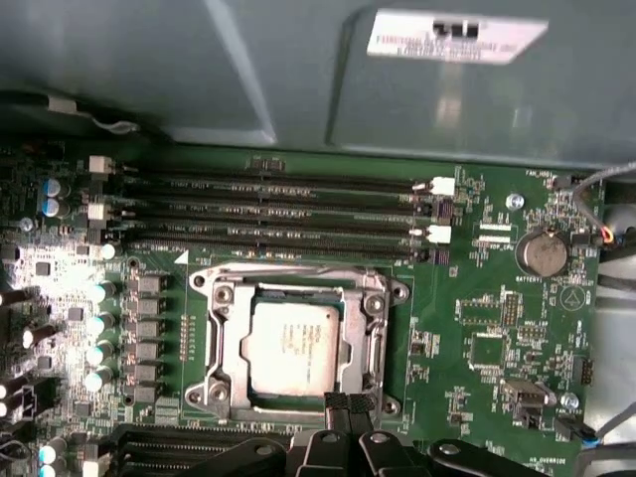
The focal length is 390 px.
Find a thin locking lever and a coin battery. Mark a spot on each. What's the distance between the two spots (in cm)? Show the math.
Thin locking lever: at (288, 269), depth ≈ 18.4 cm
Coin battery: at (545, 252), depth ≈ 18.1 cm
Difference in the image plane ≈ 11.9 cm
Depth difference = 18.4 − 18.1 = 0.3 cm
Distance = √(difference in the image plane² + depth difference²) = √(11.9² + 0.3²) = 11.9 cm
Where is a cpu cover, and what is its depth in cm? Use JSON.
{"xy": [376, 328], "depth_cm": 18.2}
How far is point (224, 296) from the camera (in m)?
0.18
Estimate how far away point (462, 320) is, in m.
0.19
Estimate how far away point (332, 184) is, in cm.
18.2
